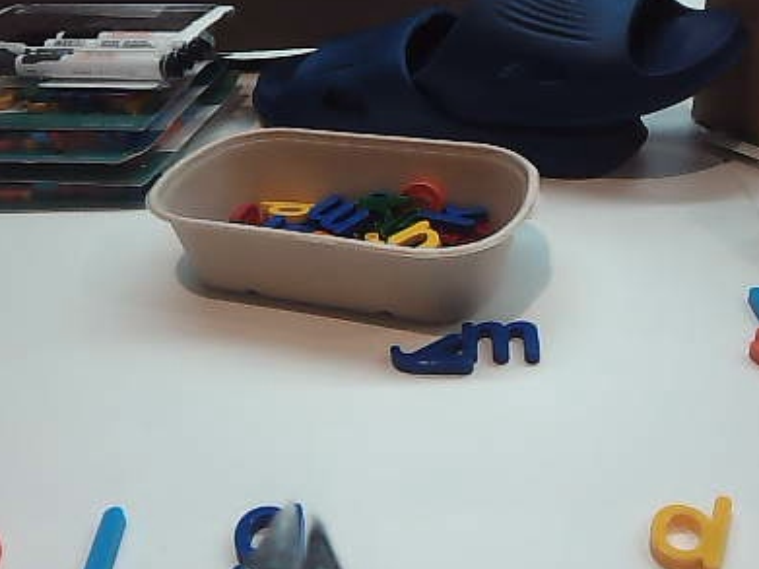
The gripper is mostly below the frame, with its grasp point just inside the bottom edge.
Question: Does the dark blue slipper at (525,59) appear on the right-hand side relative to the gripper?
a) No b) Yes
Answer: b

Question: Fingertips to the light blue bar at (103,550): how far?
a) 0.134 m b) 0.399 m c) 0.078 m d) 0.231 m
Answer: d

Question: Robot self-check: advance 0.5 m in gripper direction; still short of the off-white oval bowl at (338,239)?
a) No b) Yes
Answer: a

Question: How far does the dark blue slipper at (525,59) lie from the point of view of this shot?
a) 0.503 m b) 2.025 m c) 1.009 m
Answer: a

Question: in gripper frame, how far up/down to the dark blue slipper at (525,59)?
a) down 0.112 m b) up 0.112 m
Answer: a

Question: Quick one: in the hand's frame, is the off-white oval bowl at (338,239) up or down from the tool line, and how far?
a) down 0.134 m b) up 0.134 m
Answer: a

